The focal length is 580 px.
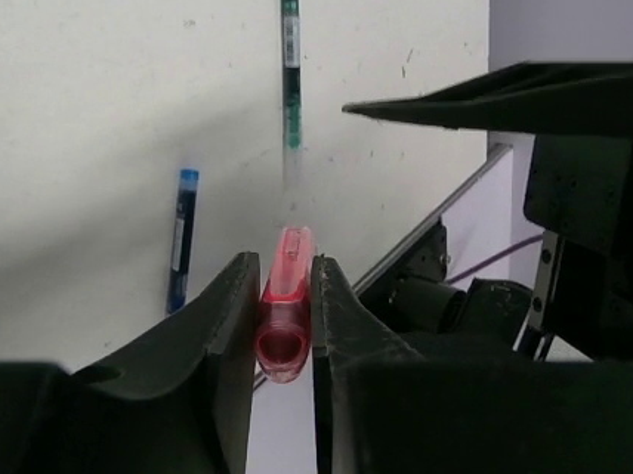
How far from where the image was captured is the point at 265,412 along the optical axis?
44.1cm

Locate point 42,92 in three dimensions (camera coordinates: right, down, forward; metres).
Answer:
(-0.121, -0.064, 0.249)

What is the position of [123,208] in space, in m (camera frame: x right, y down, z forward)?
(-0.100, -0.015, 0.299)

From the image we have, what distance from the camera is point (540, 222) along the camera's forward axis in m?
0.22

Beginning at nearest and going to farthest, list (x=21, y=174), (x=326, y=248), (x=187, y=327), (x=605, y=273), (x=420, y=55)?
(x=187, y=327) → (x=605, y=273) → (x=21, y=174) → (x=326, y=248) → (x=420, y=55)

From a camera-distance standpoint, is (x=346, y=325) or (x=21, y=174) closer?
(x=346, y=325)

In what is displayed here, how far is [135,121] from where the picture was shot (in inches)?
11.42

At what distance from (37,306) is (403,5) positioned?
348mm

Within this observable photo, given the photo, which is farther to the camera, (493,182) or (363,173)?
(493,182)

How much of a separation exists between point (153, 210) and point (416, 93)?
0.28 metres

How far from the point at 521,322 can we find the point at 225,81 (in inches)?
11.39

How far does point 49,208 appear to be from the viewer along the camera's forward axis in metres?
0.27

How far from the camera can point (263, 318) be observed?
0.13 metres

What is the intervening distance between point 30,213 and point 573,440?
270mm

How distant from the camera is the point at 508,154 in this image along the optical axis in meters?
0.71

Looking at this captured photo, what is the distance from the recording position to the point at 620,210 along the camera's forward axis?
0.18 meters

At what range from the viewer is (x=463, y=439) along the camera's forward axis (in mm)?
32

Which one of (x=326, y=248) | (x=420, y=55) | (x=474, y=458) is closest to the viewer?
(x=474, y=458)

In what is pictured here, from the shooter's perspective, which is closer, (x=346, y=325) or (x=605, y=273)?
(x=346, y=325)

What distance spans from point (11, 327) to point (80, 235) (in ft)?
0.17

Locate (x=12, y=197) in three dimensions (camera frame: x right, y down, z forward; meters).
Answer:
(-0.134, -0.018, 0.251)

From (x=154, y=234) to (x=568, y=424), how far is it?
0.30m

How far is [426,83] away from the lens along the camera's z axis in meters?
0.52
